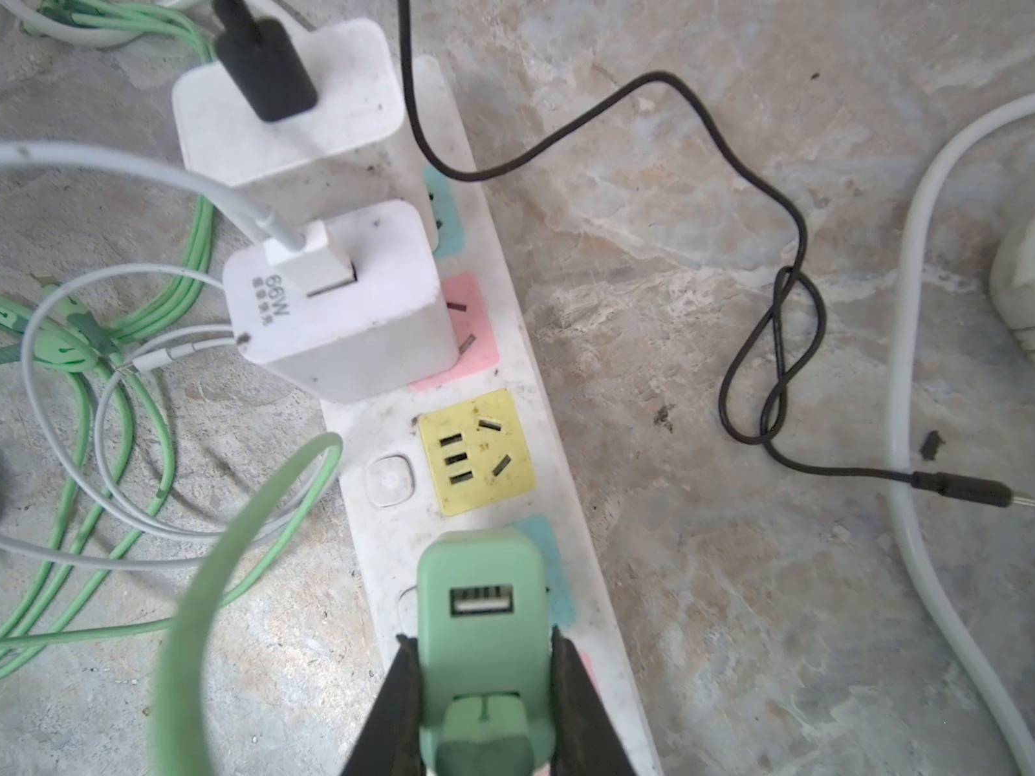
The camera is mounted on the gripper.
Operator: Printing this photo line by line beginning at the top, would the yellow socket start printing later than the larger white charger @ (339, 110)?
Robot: yes
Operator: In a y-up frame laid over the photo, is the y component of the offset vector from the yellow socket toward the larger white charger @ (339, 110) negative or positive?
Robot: positive
